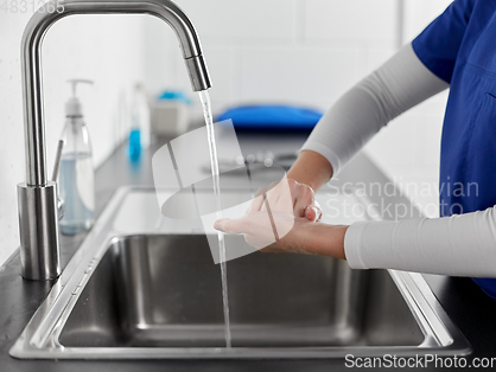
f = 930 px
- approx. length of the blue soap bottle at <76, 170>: 19cm
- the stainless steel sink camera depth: 113cm
